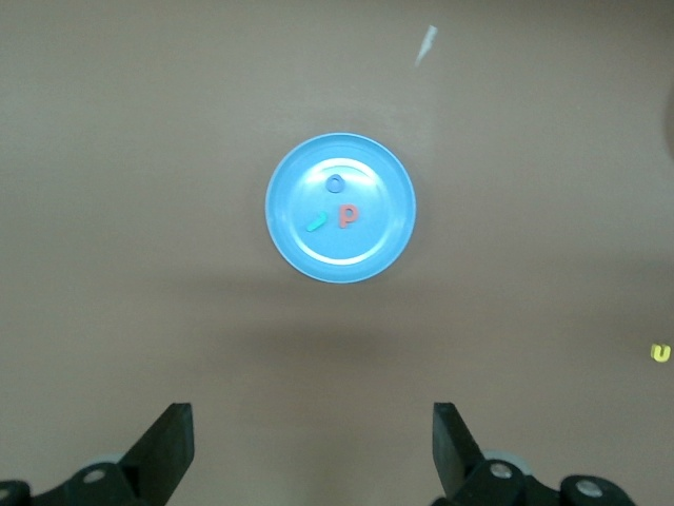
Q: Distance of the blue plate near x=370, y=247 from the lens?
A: approx. 22 inches
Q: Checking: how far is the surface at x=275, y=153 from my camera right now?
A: approx. 22 inches
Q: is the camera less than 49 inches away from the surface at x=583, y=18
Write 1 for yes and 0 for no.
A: 1
